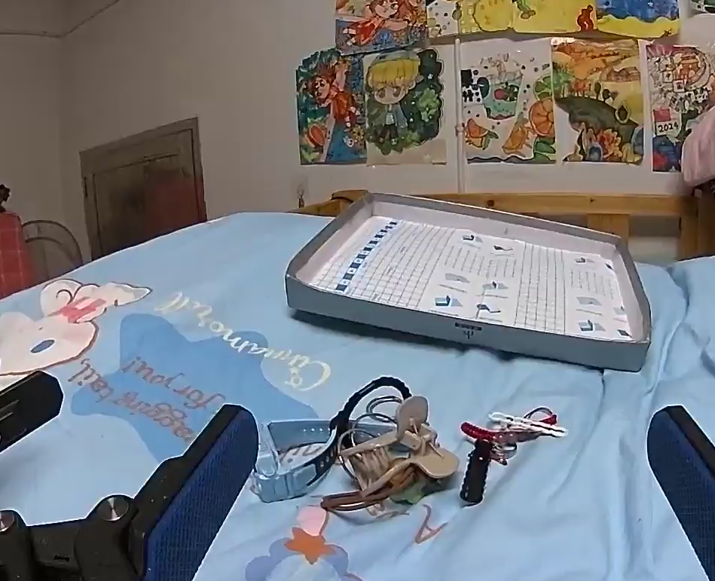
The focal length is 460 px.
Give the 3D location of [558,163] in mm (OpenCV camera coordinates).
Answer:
(551, -358, 1171)

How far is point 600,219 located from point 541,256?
74.4 centimetres

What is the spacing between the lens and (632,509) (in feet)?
0.643

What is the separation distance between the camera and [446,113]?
1.264 m

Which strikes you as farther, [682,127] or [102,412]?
[682,127]

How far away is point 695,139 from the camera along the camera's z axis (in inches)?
34.50

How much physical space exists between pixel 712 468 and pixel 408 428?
0.649ft

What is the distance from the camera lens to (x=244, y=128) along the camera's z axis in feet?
5.160

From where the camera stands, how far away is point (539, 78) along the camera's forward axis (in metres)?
1.121

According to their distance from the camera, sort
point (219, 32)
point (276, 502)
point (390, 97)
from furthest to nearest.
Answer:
1. point (219, 32)
2. point (390, 97)
3. point (276, 502)

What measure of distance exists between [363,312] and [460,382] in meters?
0.109

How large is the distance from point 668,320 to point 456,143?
99.5 centimetres

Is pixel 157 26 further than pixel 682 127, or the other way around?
pixel 157 26

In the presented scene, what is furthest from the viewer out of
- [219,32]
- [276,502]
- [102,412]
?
[219,32]

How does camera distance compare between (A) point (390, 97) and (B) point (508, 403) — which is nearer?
(B) point (508, 403)

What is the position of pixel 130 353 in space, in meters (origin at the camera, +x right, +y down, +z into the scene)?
(-0.204, 0.056, 0.376)

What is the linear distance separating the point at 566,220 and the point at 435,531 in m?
1.130

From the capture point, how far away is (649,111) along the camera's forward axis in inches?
39.89

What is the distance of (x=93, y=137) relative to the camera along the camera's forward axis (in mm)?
1974

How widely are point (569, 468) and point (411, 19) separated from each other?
1341 millimetres

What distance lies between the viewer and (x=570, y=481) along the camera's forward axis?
232 millimetres

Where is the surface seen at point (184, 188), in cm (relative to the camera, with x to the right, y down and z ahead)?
(-72.0, -40.0, 177.5)

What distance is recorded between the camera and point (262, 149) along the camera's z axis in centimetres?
156.3
